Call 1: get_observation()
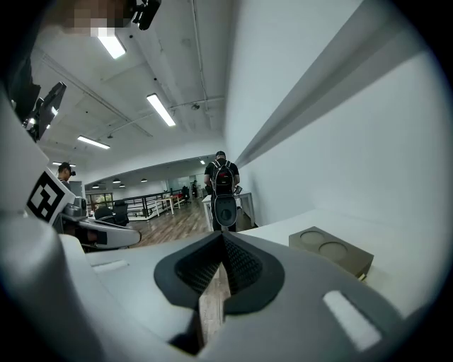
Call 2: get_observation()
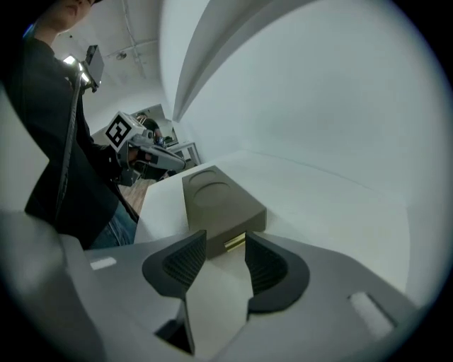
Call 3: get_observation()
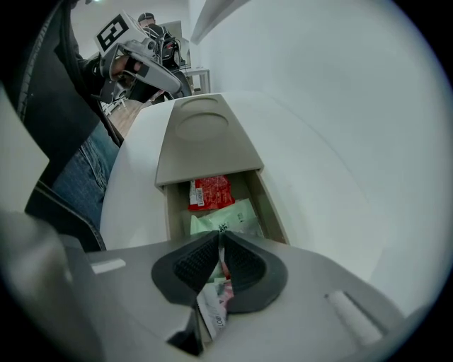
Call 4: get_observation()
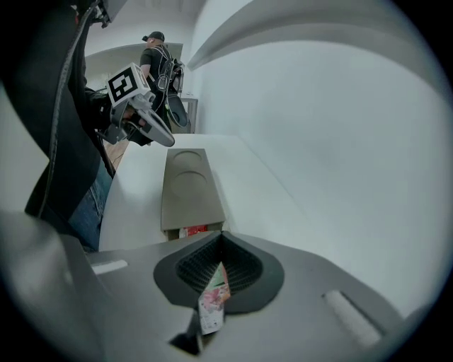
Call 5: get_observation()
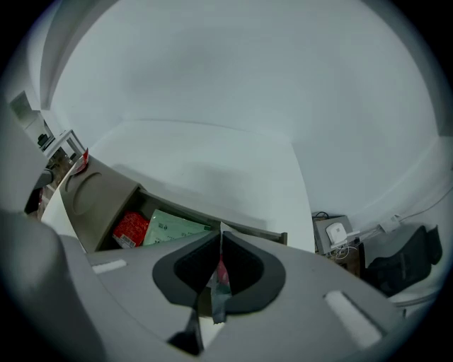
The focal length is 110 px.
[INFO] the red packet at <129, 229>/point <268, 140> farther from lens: point <268, 140>
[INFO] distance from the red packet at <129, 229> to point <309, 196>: 0.7 metres
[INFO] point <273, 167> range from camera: 0.3 metres
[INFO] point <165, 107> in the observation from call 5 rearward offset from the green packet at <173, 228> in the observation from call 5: 0.2 metres
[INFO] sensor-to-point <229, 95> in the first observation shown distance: 1.9 metres
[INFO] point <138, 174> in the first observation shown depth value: 4.4 metres
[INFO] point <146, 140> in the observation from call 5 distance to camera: 0.3 metres
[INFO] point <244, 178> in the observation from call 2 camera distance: 0.4 metres
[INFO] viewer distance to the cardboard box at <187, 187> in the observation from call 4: 0.2 metres
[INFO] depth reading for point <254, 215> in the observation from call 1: 2.2 metres
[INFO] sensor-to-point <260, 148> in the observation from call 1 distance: 1.5 metres
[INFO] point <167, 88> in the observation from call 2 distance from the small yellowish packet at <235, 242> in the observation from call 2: 2.8 metres
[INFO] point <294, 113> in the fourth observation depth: 0.3 metres
